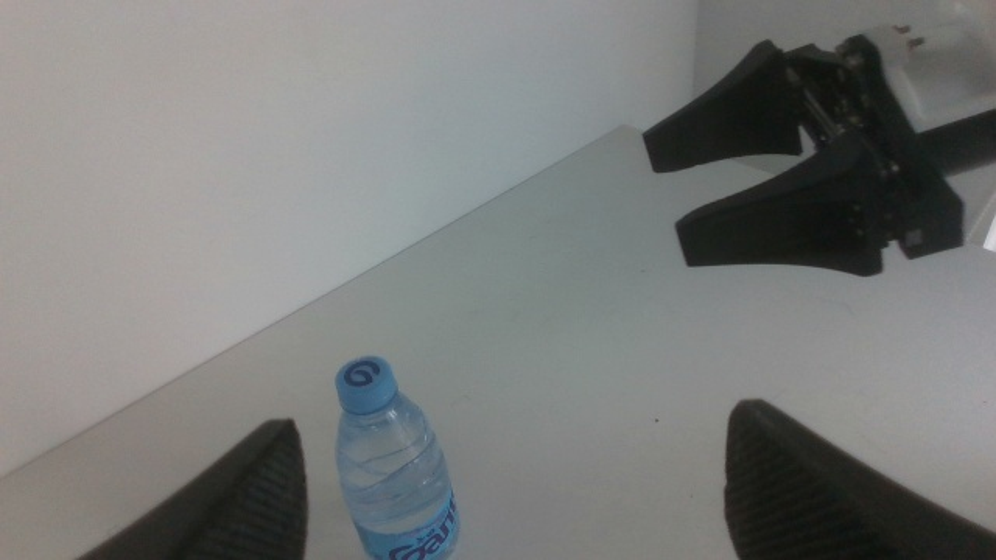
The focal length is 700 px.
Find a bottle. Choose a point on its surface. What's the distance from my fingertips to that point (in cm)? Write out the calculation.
Where the fingertips would meet: at (521, 463), depth ≈ 11.9 cm
Bottle: at (389, 453), depth ≈ 38.6 cm
Forward = object depth − fingertip depth = 38.6 − 11.9 = 26.7 cm
Right of the fingertips ≈ -6.3 cm
Down from the fingertips ≈ 6.4 cm
Straight-line distance = √(forward² + right² + down²) = √(26.7² + (-6.3)² + 6.4²) = 28.2 cm
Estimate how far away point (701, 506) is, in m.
0.479
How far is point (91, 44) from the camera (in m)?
0.469
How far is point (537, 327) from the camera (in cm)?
63.9
